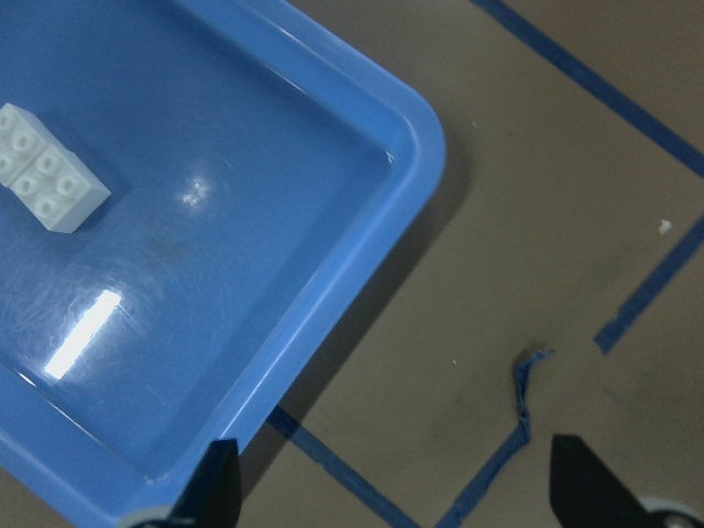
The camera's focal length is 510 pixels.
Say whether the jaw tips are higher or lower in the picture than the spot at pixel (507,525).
The jaw tips are higher in the picture.
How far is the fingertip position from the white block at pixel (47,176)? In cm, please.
Around 22.1cm to the white block at pixel (47,176).
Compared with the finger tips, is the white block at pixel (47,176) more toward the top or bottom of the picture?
The white block at pixel (47,176) is closer to the top edge than the finger tips.
